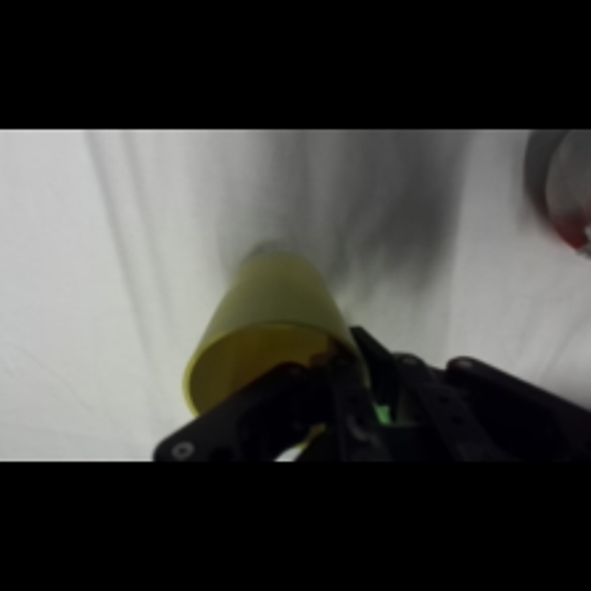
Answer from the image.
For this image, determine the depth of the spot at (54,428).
26.8 cm
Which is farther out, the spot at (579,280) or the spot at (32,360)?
The spot at (32,360)
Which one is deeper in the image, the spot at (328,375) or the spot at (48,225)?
The spot at (48,225)
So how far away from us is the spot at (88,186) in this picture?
20.1 cm
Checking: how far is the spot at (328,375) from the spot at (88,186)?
19.3 cm
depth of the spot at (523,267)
20.1 cm
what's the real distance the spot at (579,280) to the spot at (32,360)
38.9 cm
